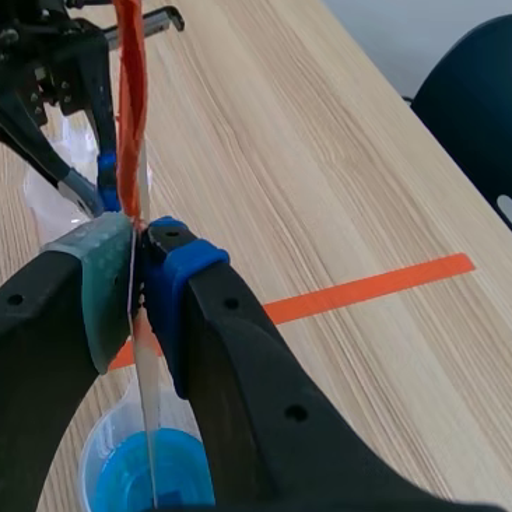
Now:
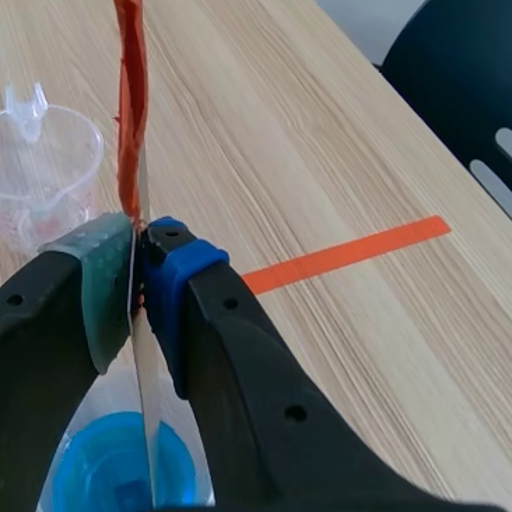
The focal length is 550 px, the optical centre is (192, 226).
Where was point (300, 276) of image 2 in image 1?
[328, 306]
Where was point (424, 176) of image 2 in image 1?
[451, 214]
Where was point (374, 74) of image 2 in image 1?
[404, 109]
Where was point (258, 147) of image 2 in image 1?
[292, 180]
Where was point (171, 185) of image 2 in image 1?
[209, 213]
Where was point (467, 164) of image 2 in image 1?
[494, 200]
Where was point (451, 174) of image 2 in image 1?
[476, 211]
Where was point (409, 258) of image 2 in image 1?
[433, 293]
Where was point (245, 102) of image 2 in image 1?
[281, 135]
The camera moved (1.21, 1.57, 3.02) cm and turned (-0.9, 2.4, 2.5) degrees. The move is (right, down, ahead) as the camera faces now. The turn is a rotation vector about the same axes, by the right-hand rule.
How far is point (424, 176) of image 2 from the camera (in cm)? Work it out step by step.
Match in image 1: (451, 214)
Lens distortion: small
Without the rotation = (451, 214) rotated by (0.9, -2.4, -2.5) degrees = (423, 195)
Shift in y = 195 − 176 = 19 px
Pixels from centre = 195 − 226 = -31 px
Depth = (focal length × move down − pixels from centre × move ahead) / shift = (550 × 1.57 − (-31) × 3.02) / 19 = (863.5 − (-93.62)) / 19 = 957.12 / 19 = 50.4 cm
